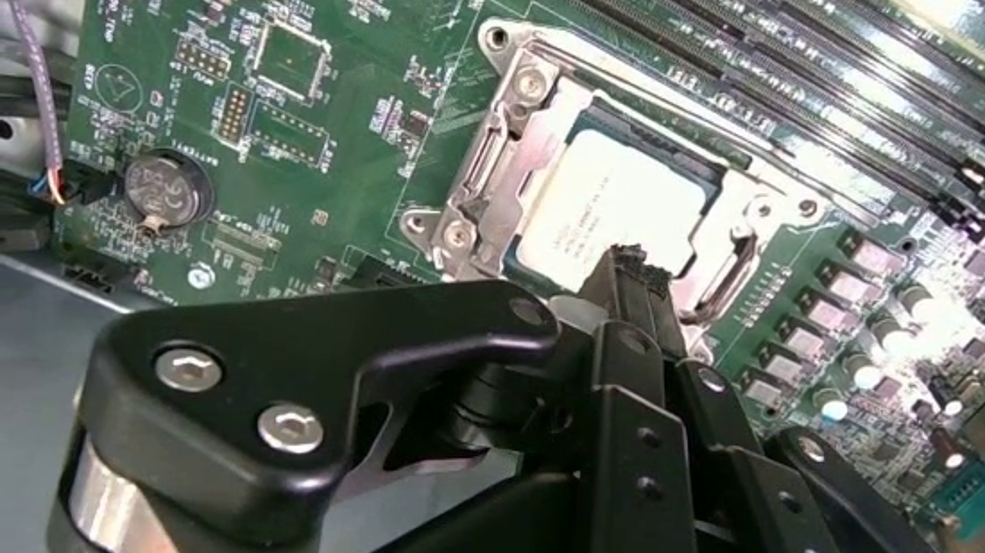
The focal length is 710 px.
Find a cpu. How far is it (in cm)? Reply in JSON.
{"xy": [606, 210], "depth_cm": 18.9}
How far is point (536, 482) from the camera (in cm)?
8.9
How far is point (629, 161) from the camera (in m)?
0.182
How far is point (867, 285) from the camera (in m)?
0.200
